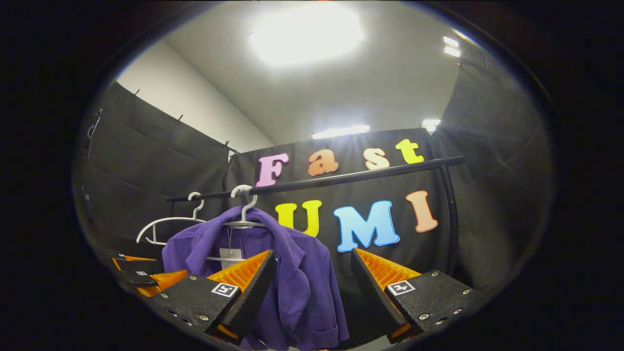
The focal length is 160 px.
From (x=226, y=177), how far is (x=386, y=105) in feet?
9.057

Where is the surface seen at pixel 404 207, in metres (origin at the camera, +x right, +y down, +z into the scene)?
(0.536, 0.190, 0.788)

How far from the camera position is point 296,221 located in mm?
938

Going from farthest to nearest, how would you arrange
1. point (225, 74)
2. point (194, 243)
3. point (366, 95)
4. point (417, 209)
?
point (366, 95) → point (225, 74) → point (417, 209) → point (194, 243)

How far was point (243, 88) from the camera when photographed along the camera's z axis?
183.2cm

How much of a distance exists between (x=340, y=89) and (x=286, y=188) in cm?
240.5

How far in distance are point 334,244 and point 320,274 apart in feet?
1.772

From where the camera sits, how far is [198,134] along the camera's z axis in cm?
103.3

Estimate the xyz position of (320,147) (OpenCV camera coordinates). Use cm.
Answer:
(5.5, -28.2, 119.9)

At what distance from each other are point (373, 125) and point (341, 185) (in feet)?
8.141

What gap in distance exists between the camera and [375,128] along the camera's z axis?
2940 mm

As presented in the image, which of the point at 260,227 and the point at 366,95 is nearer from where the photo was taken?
the point at 260,227

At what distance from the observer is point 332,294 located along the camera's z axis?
0.944 ft

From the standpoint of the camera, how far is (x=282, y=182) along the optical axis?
1.094 metres

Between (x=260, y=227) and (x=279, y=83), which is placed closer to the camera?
(x=260, y=227)

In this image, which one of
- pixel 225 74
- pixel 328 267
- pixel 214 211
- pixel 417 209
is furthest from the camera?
pixel 225 74

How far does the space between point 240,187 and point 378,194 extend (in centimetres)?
79.2

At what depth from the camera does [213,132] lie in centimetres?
177.6

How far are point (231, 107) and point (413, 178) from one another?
106.95 inches

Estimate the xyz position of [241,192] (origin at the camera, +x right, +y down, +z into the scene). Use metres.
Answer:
(-0.159, 0.033, 0.319)

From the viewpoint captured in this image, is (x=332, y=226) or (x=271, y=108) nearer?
(x=332, y=226)

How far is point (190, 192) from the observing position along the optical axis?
85.1 centimetres

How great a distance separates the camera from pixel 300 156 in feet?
3.900
